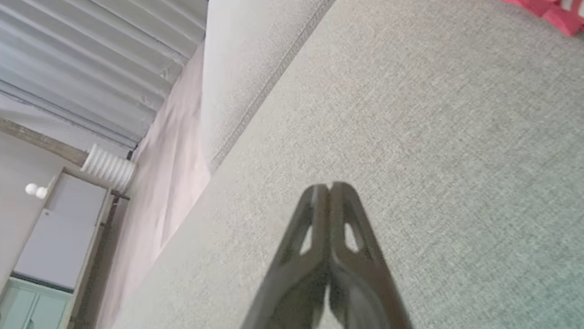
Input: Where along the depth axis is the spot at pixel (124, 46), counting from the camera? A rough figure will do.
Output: About 145in.
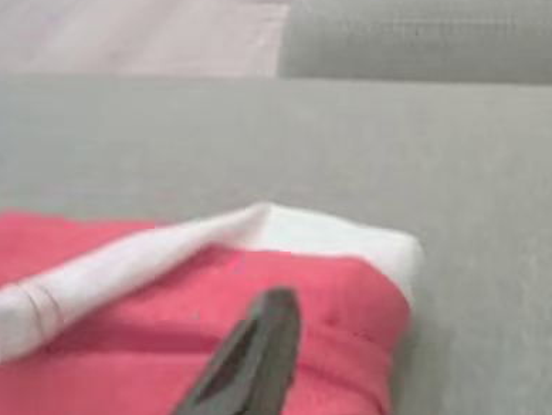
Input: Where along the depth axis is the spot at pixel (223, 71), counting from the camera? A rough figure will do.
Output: About 46in.
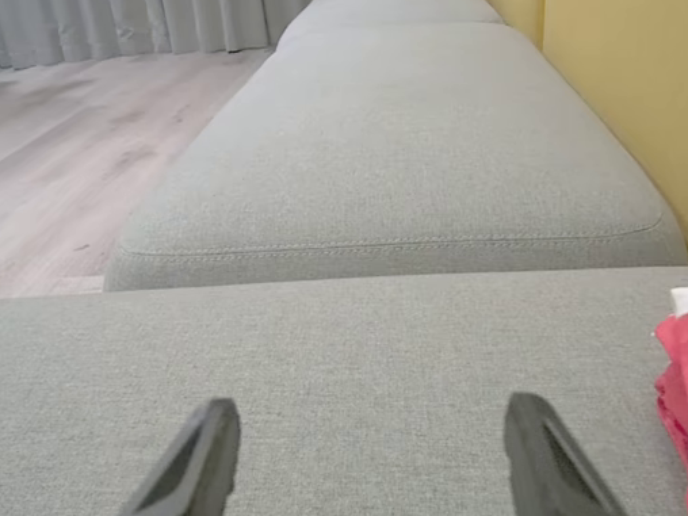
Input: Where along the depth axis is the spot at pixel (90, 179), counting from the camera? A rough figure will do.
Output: About 76in.
